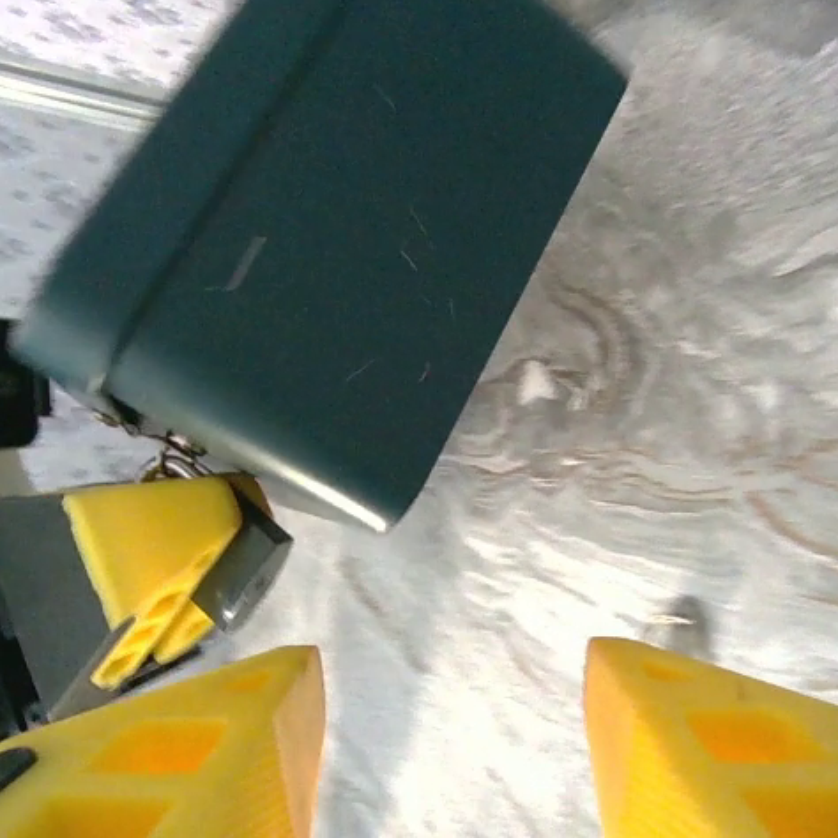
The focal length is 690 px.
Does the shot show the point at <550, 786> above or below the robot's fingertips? below
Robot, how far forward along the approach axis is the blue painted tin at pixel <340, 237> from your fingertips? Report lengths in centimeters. 5.6
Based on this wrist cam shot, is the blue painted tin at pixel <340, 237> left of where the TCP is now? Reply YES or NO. YES
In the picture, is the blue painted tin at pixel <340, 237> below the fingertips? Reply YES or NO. NO
